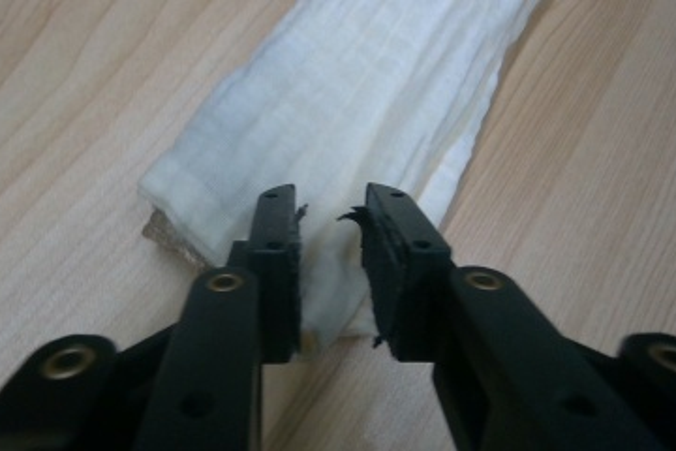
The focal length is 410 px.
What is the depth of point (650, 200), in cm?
13.9
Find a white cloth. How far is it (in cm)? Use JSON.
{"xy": [350, 108], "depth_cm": 12.5}
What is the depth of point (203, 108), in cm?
11.6
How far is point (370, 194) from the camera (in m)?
0.101
